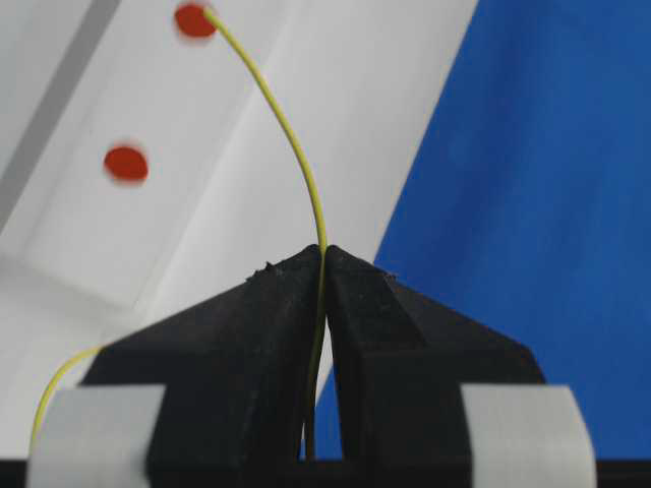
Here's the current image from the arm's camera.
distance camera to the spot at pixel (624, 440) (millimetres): 324
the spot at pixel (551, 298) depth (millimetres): 320
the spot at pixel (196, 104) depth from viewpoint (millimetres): 253
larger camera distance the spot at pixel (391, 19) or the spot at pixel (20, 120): spot at pixel (391, 19)
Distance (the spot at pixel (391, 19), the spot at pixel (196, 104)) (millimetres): 106
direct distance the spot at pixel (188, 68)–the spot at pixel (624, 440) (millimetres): 274
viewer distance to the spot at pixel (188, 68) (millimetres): 252
